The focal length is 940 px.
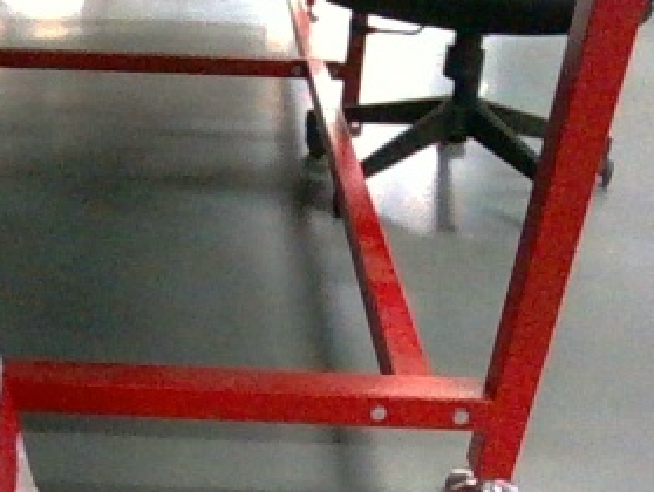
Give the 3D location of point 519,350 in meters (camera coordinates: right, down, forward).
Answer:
(0.182, 0.102, 0.930)

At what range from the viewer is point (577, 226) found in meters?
0.877

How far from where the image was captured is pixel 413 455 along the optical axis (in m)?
1.097

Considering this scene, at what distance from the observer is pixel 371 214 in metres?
1.381

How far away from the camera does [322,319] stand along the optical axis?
1378mm

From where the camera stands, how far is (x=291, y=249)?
1617 mm

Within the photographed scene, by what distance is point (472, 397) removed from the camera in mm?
957

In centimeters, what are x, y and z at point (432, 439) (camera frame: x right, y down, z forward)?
(12.5, 23.2, 113.2)

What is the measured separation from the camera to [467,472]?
1.024 m

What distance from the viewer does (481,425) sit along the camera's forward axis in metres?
0.962

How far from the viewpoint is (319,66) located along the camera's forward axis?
7.134 ft
